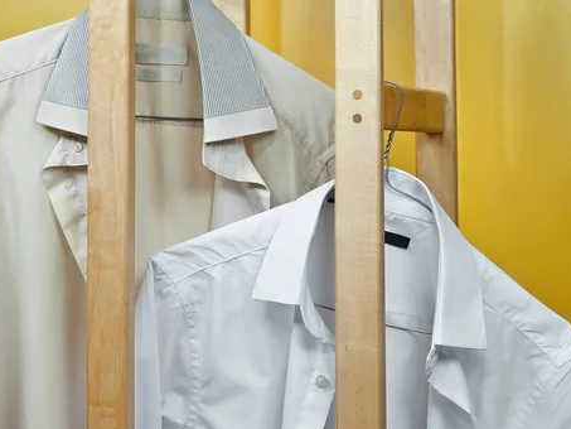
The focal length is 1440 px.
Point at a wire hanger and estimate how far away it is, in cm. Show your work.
Position in the image: (390, 145)
Endpoints: (390, 81), (402, 196)
Span in the image = √((402 − 390)² + (196 − 81)²) = 116 px
Real span ≈ 12.1 cm
Depth = focal length × real span ÷ span in the image = 1440 × 12.1 ÷ 116 = 150.2 cm
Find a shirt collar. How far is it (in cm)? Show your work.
Position in the image: (449, 283)
Endpoints: (280, 227), (484, 328)
Span in the image = √((484 − 280)² + (328 − 227)²) = 228 px
Real span ≈ 22.9 cm
Depth = focal length × real span ÷ span in the image = 1440 × 22.9 ÷ 228 = 144.6 cm
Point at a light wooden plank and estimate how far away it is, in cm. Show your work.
Position in the image: (415, 110)
Endpoints: (383, 104), (444, 115)
Span in the image = √((444 − 383)² + (115 − 104)²) = 62 px
Real span ≈ 7.0 cm
Depth = focal length × real span ÷ span in the image = 1440 × 7.0 ÷ 62 = 162.6 cm
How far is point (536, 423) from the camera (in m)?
1.470
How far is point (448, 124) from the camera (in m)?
1.667
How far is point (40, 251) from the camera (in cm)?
157.4
